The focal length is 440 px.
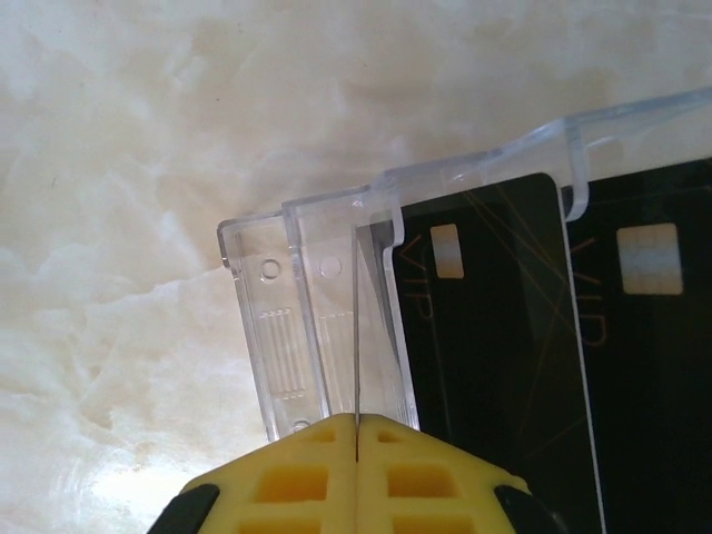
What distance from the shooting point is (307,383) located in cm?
16.3

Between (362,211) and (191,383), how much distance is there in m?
0.091

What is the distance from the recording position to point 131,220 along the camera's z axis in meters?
0.161

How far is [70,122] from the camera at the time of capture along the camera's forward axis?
158mm

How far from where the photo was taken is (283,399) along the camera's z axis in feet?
0.538

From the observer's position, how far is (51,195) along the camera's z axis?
16.1 cm

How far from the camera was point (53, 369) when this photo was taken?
0.167 metres

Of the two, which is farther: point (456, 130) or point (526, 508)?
point (456, 130)

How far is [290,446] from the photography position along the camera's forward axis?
7.5cm

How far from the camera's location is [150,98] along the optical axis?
156mm

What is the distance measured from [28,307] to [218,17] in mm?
129

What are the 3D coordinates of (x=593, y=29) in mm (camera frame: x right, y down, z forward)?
(82, -84, 150)

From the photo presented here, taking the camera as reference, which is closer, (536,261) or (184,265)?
(536,261)

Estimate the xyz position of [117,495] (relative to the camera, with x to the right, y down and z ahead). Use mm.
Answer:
(-94, 88, 171)

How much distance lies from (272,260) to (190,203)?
37 mm

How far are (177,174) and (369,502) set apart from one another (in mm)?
137

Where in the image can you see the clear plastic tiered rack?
(289, 322)

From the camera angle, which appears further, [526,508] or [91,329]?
[91,329]
